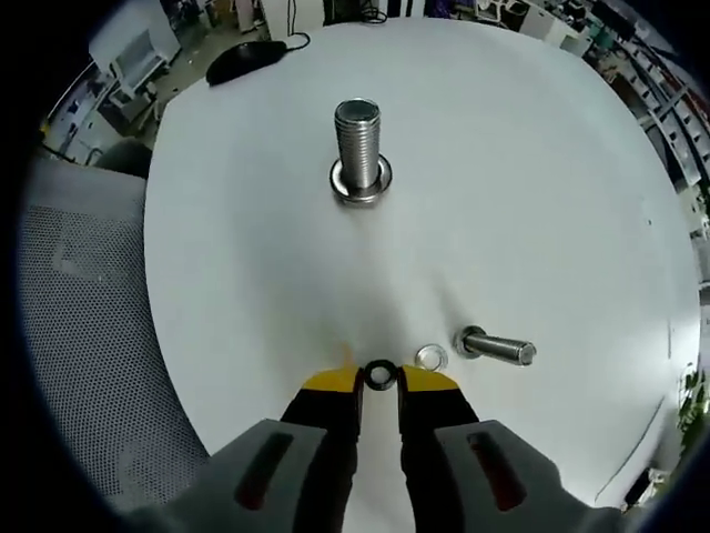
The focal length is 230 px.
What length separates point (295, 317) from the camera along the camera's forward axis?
0.133 m

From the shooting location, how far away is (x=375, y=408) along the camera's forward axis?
12.1 centimetres

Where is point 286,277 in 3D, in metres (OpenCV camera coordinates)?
(-0.050, 0.009, 0.138)

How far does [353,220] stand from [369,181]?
30 millimetres

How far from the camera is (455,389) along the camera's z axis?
8.0 centimetres

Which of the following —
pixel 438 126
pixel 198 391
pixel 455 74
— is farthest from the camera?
pixel 455 74

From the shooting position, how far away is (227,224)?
14.7 centimetres

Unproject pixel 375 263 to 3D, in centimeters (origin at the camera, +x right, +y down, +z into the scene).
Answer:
(0.5, 0.1, 14.0)

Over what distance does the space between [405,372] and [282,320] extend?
80 mm

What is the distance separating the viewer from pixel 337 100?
171 millimetres

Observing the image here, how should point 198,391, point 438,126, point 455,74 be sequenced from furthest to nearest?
1. point 455,74
2. point 438,126
3. point 198,391

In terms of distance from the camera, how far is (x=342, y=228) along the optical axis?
14.5 centimetres

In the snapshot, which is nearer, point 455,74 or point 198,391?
point 198,391

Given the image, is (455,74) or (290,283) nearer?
(290,283)

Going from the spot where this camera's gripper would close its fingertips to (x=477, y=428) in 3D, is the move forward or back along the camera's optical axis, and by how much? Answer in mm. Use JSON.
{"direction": "back", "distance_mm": 75}

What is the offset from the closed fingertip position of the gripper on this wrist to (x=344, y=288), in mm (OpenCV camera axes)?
(-25, -40, 9)

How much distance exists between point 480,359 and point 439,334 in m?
0.034

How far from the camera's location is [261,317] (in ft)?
0.436

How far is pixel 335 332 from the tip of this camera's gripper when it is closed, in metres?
0.033

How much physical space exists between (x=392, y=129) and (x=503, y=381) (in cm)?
20.2

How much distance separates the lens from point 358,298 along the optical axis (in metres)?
0.135

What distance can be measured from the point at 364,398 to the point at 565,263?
0.181m

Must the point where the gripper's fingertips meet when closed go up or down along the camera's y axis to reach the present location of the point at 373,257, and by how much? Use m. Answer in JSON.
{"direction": "up", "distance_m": 0.058}

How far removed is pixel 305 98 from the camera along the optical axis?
0.569 feet

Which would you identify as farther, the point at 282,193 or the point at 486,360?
the point at 282,193

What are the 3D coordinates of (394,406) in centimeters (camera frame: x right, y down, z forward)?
(1.6, 8.8, 12.1)
